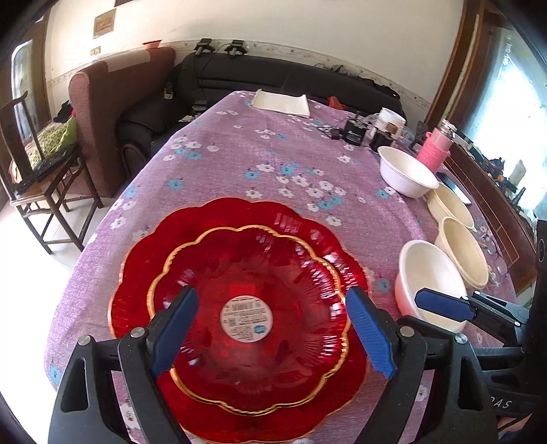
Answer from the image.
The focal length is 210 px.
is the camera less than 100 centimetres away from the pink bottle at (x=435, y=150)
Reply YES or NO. YES.
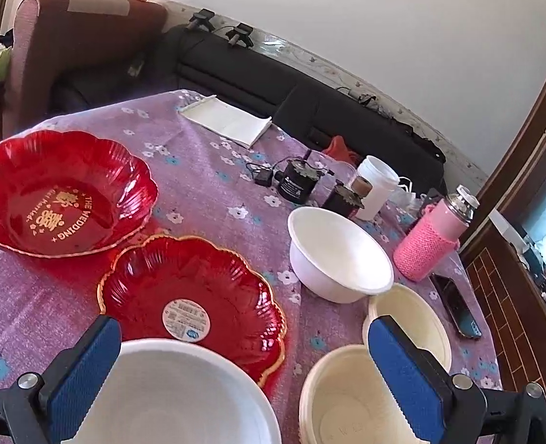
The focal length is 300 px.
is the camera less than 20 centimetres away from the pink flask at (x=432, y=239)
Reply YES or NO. NO.
